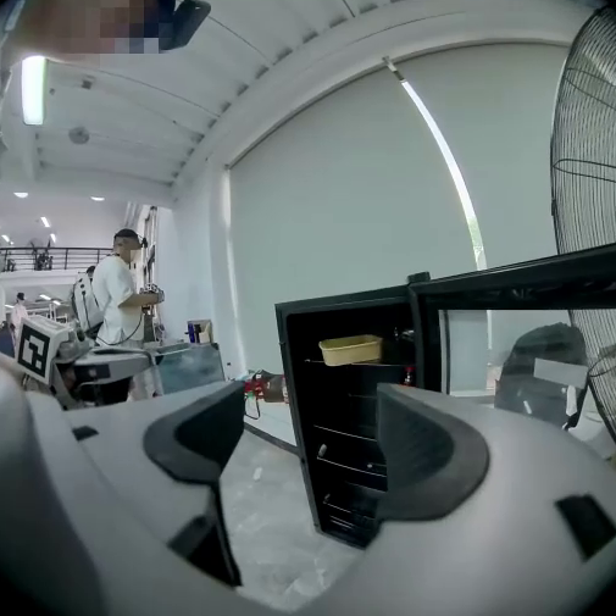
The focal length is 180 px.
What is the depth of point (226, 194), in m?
1.589
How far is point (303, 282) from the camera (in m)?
1.162
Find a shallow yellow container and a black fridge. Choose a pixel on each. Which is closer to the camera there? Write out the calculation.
Shallow yellow container: pixel (351, 349), depth ≈ 43.4 cm
Black fridge: pixel (358, 408), depth ≈ 62.9 cm
Compare the depths: 43.4 < 62.9
Closer: shallow yellow container
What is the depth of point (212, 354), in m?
1.377
